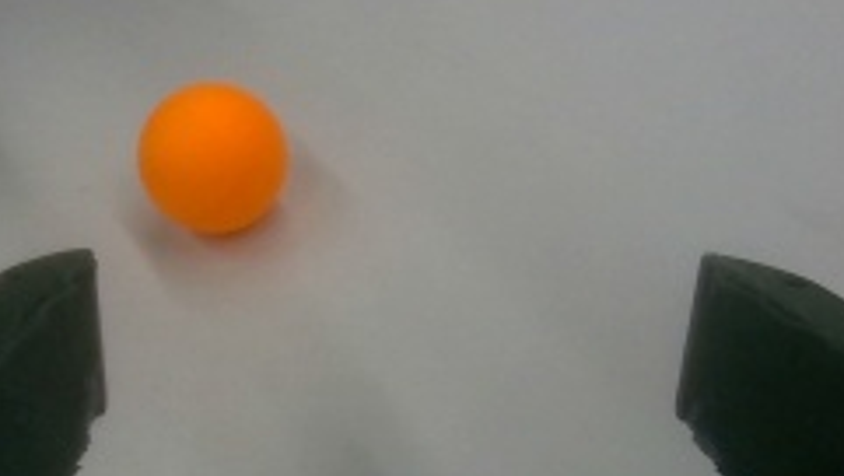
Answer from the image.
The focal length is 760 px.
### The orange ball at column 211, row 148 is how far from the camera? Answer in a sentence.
It's about 7.6 in away.

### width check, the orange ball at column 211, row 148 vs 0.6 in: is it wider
Yep

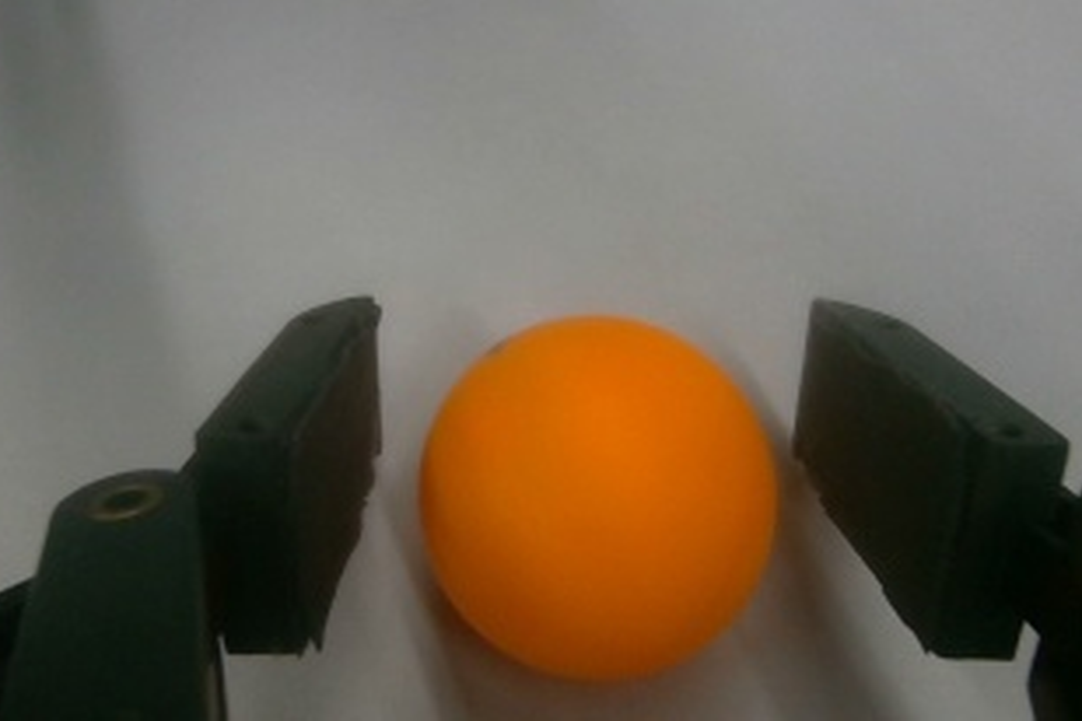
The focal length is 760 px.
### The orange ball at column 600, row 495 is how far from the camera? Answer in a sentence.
It's about 2.9 in away.

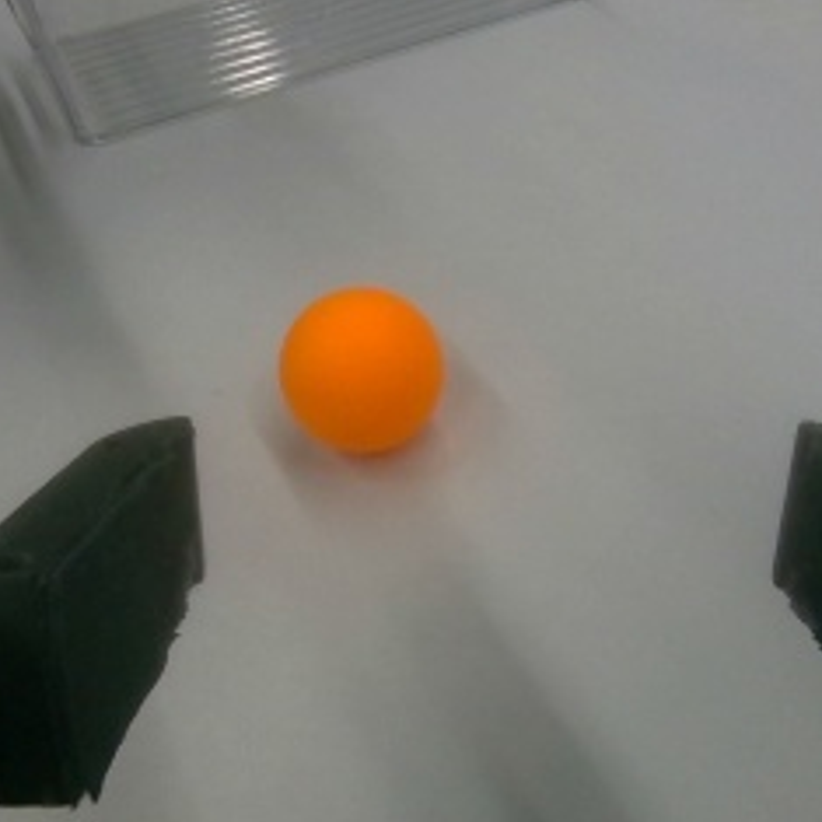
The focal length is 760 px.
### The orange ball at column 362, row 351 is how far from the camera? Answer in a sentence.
It's about 6.8 in away.

